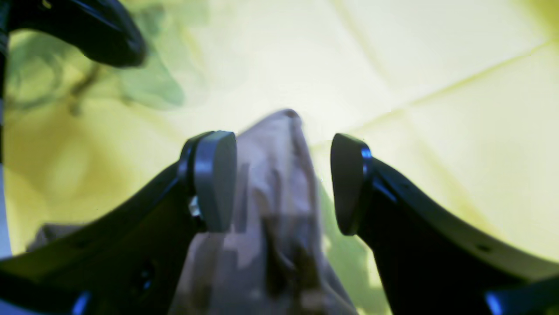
| direct distance the shirt at 270,205–the surface at 130,156 (centimeters) | 14 |
| measured depth of the shirt at 270,205 (centimeters) | 20 |
| the surface at 263,165 depth (from camera) (centimeters) | 21 |
| viewer distance to the surface at 540,77 (centimeters) | 20 |
